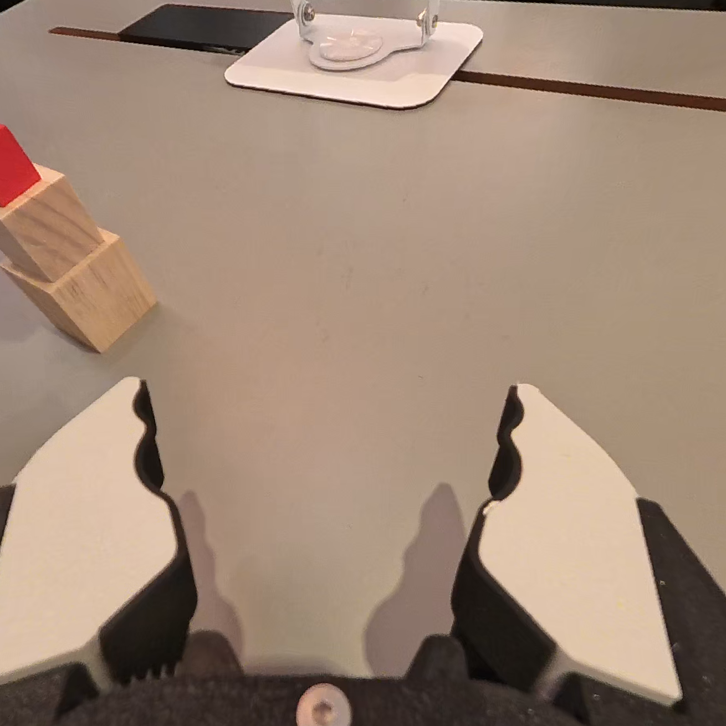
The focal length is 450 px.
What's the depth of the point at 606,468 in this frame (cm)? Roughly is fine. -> Approx. 9 centimetres
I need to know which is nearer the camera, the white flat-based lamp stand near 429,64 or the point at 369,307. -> The point at 369,307
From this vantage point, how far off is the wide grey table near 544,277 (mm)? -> Approx. 281 millimetres
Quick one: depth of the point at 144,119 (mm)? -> Approx. 444 millimetres
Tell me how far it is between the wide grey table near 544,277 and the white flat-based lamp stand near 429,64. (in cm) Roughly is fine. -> Approx. 29 centimetres
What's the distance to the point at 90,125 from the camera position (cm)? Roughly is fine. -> Approx. 45 centimetres
